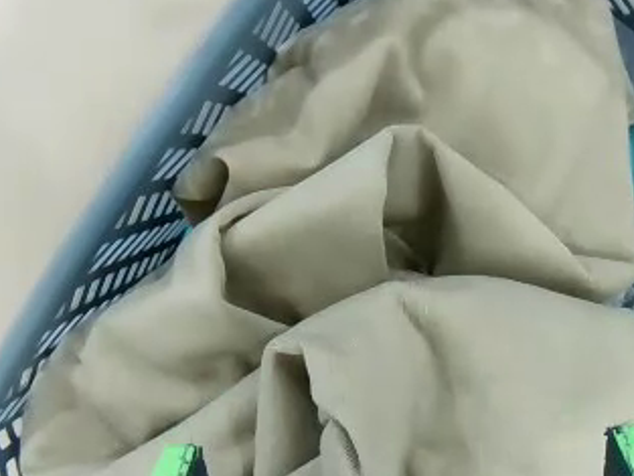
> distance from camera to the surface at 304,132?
0.212 m from the camera.
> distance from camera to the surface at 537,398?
0.183 m from the camera.
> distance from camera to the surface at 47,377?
0.231 m from the camera.
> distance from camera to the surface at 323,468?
0.173 m from the camera.
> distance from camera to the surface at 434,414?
0.179 m from the camera.
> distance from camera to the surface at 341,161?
0.197 m from the camera.
